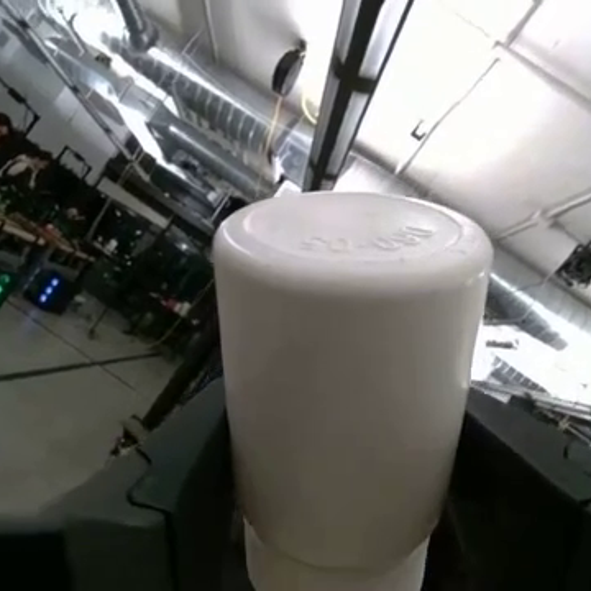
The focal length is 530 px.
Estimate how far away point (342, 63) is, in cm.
186.9
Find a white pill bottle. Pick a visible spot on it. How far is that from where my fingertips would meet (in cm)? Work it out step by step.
Where the fingertips would meet: pixel (328, 393), depth ~ 11.0 cm
White pill bottle: pixel (348, 378), depth ~ 7.0 cm
Ahead = object depth - fingertip depth = 7.0 - 11.0 = -4.0 cm
Right of the fingertips ~ -0.1 cm
Down from the fingertips ~ -0.9 cm
Straight-line distance = sqrt(ahead**2 + right**2 + down**2) = sqrt((-4.0)**2 + (-0.1)**2 + (-0.9)**2) = 4.1 cm
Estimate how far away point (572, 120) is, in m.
2.693
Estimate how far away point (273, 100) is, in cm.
412.7
